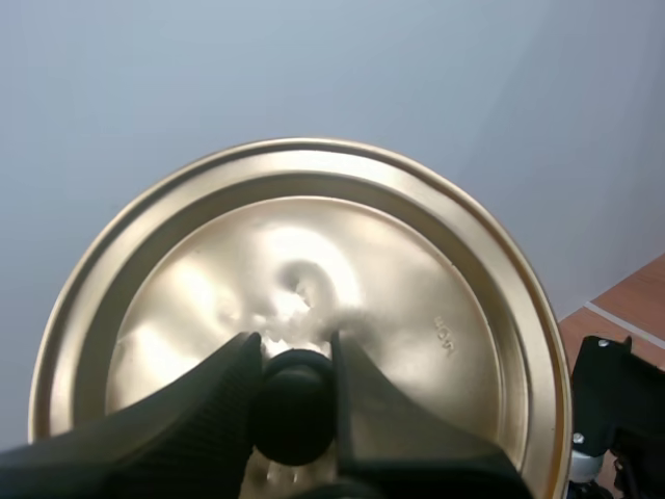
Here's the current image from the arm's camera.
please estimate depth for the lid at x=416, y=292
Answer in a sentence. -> Looking through the camera, the lid at x=416, y=292 is about 13.8 cm away.
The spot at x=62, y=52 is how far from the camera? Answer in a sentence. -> From the lens, the spot at x=62, y=52 is about 31.1 cm away.
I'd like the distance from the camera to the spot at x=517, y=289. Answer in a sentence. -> The range from the camera to the spot at x=517, y=289 is 13.1 cm.
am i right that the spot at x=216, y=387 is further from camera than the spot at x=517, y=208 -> Nope
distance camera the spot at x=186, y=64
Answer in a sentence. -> The spot at x=186, y=64 sits 34.4 cm from the camera.
